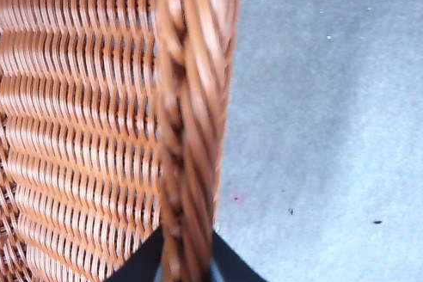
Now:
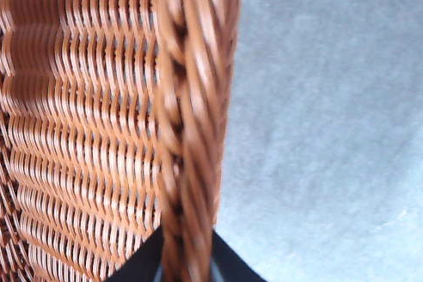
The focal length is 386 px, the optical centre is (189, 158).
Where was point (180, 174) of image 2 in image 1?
moved
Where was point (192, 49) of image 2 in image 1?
moved
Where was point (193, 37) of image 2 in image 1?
moved
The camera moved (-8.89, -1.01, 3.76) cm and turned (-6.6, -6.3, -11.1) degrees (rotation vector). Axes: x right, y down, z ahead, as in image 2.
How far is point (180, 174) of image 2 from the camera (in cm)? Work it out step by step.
In image 1: it moved, so can't triangulate
Depth by eye: about 9.9 cm
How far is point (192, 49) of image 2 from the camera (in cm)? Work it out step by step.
In image 1: it moved, so can't triangulate
Depth by eye: about 9.0 cm
